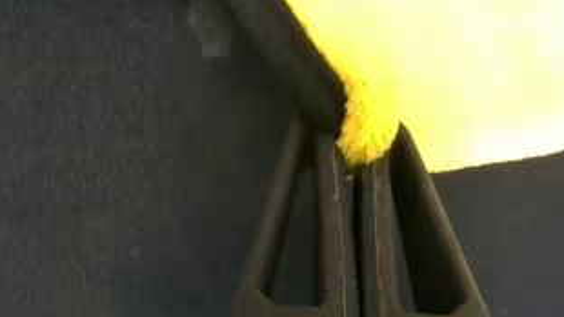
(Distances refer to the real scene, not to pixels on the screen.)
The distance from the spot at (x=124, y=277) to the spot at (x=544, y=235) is 201 millimeters.
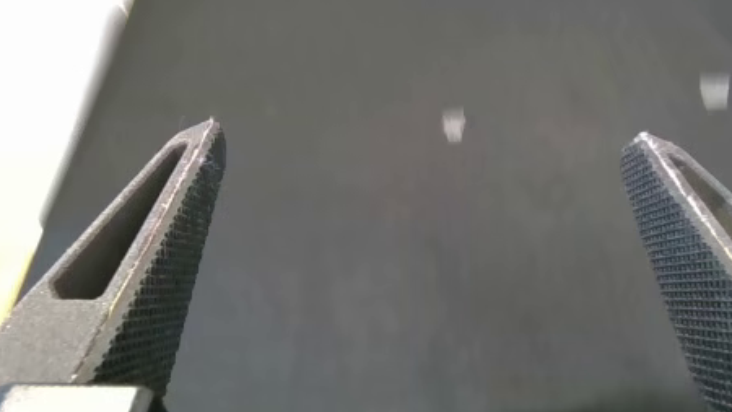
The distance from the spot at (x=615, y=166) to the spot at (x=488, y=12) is 229 millimeters.
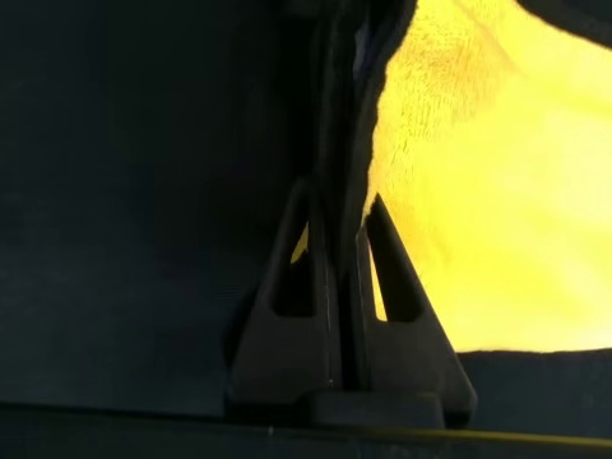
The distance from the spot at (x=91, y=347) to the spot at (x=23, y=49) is 99 millimeters.
